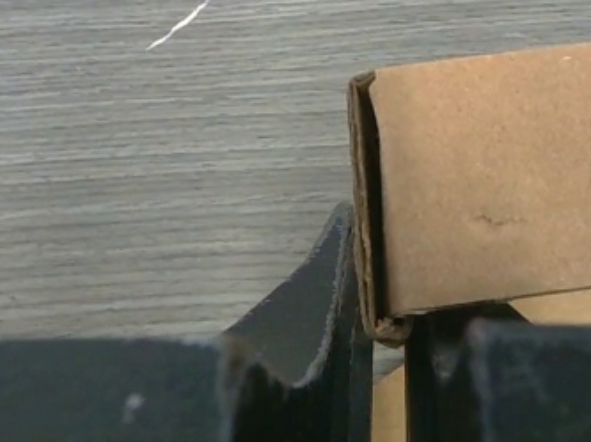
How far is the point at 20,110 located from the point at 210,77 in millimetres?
63

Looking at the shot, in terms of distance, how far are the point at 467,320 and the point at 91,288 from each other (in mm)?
159

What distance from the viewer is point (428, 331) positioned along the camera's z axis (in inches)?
3.34

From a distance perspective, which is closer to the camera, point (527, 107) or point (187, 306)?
point (527, 107)

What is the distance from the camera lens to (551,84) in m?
0.076

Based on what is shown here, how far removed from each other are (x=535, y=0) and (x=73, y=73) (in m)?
0.152

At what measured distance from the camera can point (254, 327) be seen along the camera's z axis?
8.9 centimetres

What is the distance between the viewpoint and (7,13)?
0.245m

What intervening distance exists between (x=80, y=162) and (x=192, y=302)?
2.29 inches

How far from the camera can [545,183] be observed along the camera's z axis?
7.5cm

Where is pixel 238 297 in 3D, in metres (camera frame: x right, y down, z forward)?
(-0.016, 0.022, 0.214)

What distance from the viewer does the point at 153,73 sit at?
9.09 inches

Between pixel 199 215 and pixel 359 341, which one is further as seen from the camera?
pixel 199 215

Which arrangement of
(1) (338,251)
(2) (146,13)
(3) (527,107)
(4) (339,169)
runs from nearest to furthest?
(3) (527,107), (1) (338,251), (4) (339,169), (2) (146,13)

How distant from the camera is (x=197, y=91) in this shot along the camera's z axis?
22.7cm

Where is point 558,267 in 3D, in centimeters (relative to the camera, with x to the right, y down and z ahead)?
(2.9, 0.5, 7.4)

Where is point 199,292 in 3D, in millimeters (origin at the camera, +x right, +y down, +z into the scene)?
(-27, 20, 216)

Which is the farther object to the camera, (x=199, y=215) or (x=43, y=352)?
(x=199, y=215)

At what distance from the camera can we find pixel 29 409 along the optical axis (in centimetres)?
3.5

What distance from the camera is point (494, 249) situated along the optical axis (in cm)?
7.6

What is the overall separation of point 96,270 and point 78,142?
4.1cm

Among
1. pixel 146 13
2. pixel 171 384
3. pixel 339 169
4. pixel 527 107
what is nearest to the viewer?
pixel 171 384
